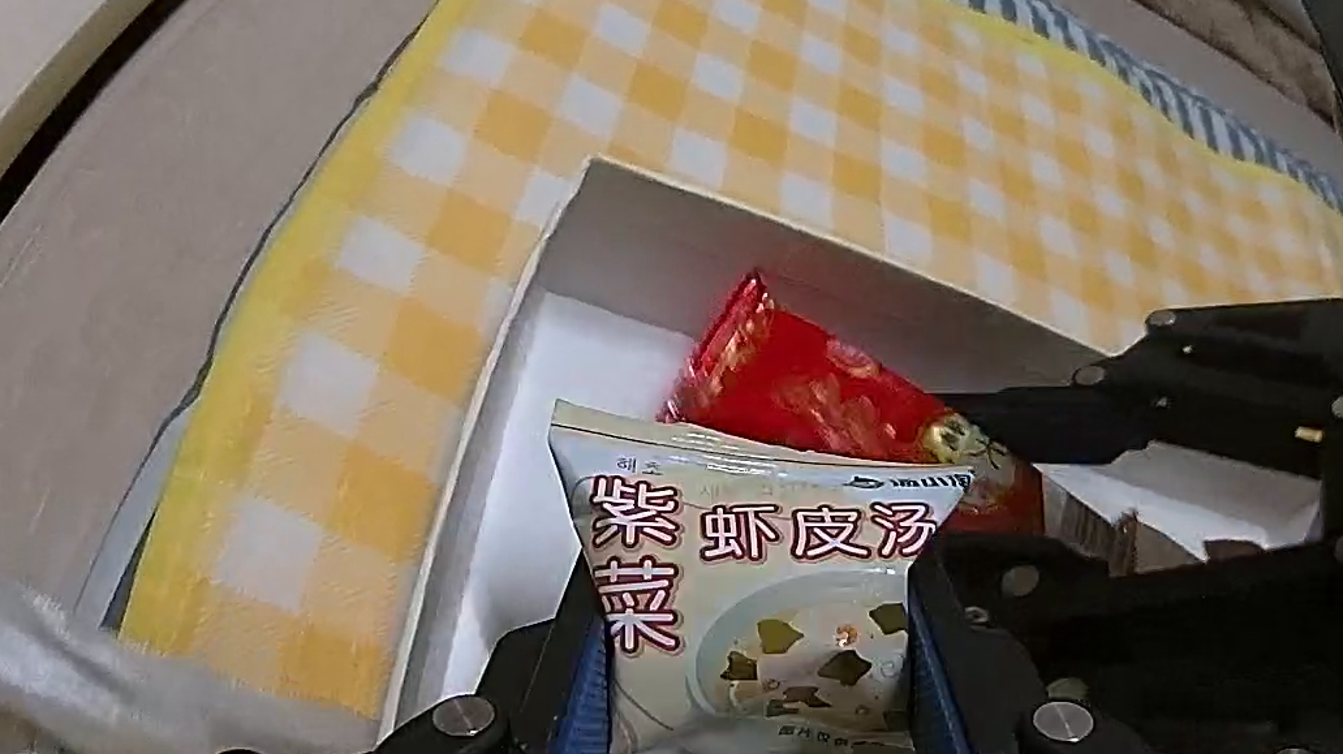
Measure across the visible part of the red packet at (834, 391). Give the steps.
Actual span: about 7.7 cm
Opposite edges: (699, 341), (1031, 466)
Span in the image = sqrt((1031 - 699)^2 + (466 - 341)^2) = 355 px
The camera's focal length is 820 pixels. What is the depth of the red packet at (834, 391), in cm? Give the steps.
Distance from the camera = focal length * actual span / span in the image = 820 * 7.7 / 355 = 17.8 cm
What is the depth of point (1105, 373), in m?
0.169
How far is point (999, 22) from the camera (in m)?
0.388
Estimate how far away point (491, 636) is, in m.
0.157
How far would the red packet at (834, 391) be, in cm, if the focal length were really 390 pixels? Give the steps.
Distance from the camera = focal length * actual span / span in the image = 390 * 7.7 / 355 = 8.5 cm
